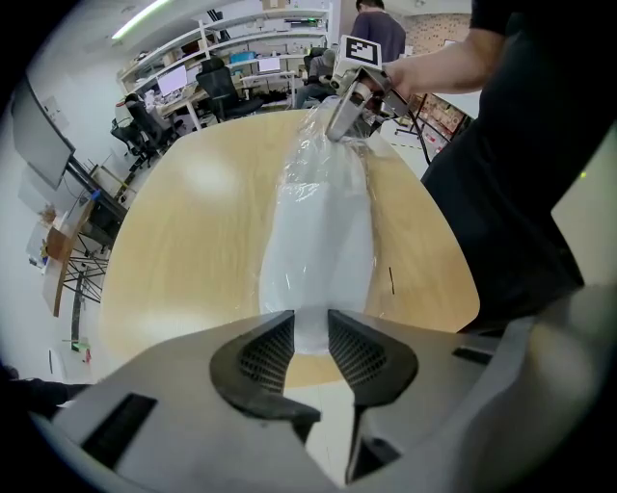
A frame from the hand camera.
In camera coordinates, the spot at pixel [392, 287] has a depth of 0.14 m.
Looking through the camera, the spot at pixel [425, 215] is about 0.18 m away.
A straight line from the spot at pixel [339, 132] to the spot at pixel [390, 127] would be 3.02 m long.
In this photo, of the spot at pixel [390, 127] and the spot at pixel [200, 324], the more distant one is the spot at pixel [390, 127].
